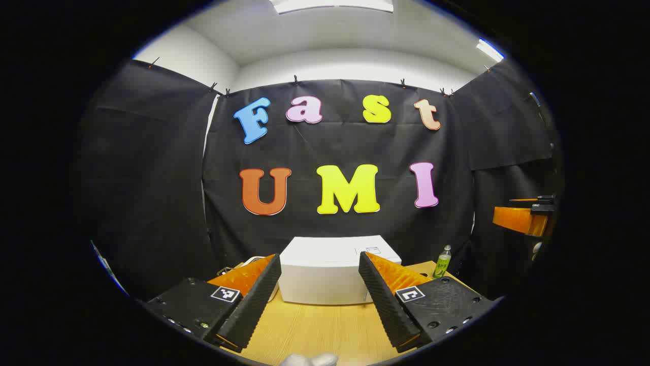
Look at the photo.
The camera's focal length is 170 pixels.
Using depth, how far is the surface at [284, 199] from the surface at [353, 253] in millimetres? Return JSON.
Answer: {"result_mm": 515}
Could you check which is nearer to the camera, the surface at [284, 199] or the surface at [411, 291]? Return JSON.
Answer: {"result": "surface at [411, 291]"}
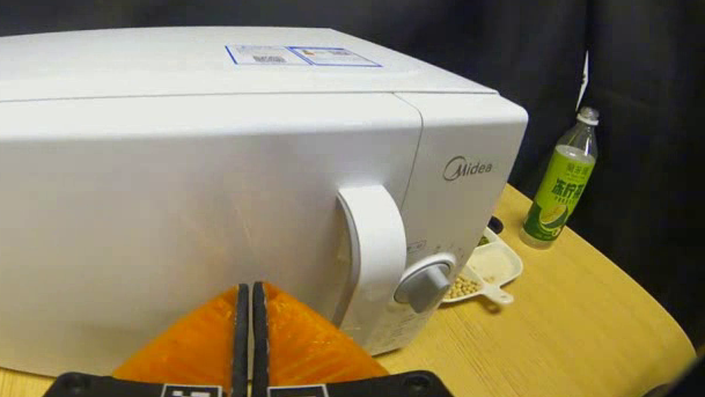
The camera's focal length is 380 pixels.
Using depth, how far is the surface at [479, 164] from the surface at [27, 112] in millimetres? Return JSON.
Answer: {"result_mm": 193}
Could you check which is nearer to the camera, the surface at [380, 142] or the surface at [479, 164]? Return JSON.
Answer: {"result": "surface at [380, 142]"}
